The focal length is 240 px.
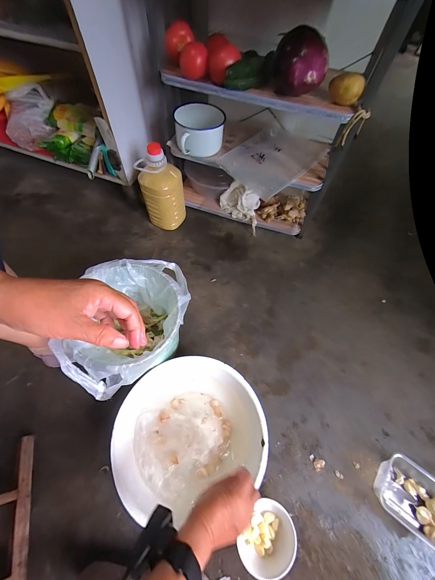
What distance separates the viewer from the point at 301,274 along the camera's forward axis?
761 mm

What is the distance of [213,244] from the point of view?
0.799 m

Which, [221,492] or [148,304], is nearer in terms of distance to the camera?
[221,492]

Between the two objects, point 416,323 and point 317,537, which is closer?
point 317,537

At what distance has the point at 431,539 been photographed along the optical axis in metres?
0.466

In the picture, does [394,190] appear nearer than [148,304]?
No

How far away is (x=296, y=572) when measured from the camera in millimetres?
453

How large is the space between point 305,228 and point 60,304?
80.6cm

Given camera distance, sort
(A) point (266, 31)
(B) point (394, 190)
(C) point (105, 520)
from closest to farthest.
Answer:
(C) point (105, 520)
(A) point (266, 31)
(B) point (394, 190)

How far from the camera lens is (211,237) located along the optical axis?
2.665 ft

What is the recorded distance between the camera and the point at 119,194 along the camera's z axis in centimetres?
83.9

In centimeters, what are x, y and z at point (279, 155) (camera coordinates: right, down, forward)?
(17.9, -39.1, 68.8)

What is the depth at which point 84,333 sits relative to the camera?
21.6 centimetres

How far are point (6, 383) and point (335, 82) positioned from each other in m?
0.996

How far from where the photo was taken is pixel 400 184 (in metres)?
1.004

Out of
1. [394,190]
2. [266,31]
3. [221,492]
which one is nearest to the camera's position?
[221,492]

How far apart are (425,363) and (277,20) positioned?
993 millimetres

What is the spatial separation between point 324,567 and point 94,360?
586 mm

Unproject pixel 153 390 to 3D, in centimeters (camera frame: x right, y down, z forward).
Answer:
(-14.6, 23.1, 54.4)

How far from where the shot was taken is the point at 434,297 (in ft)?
2.390

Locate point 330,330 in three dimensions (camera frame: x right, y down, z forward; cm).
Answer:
(32.3, 11.5, 67.9)

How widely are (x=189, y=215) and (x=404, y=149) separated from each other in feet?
2.867

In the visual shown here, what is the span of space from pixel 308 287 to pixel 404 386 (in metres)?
0.351
